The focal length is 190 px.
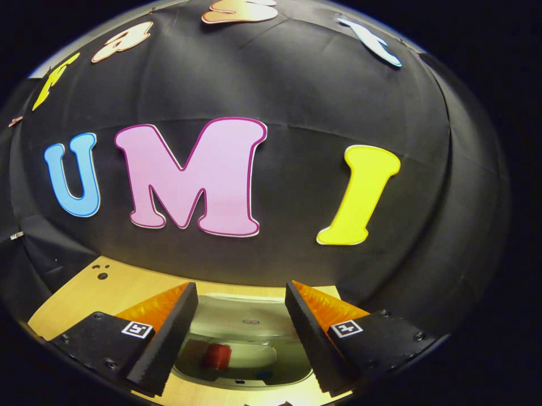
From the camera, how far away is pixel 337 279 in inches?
22.48

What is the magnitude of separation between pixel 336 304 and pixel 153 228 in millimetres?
474

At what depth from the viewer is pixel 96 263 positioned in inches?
20.00

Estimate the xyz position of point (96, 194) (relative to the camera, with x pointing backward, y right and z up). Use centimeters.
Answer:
(-32.9, -48.0, 3.6)

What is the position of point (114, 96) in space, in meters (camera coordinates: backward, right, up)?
(-0.228, -0.348, 0.302)

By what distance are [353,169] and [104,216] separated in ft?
2.240

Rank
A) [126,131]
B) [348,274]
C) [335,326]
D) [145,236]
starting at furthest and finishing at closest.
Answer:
[348,274]
[145,236]
[126,131]
[335,326]

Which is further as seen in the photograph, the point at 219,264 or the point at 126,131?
the point at 219,264

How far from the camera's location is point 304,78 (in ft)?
0.884

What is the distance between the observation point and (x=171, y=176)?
33.8cm

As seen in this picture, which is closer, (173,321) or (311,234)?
(173,321)

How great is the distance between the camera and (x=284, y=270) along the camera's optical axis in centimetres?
51.2

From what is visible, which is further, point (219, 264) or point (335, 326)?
point (219, 264)

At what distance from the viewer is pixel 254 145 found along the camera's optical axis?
1.064 ft

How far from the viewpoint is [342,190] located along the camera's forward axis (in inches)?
14.76

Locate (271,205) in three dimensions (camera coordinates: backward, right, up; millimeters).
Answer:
(-386, 2, -6)

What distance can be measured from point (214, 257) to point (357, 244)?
41.1cm

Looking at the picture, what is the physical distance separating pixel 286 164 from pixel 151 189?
0.995ft

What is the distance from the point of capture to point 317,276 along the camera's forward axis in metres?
0.543

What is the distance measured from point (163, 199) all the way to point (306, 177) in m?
0.319

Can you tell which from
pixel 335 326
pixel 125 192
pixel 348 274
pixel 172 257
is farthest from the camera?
pixel 348 274

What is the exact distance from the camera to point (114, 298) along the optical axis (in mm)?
380

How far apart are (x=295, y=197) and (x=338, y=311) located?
303mm
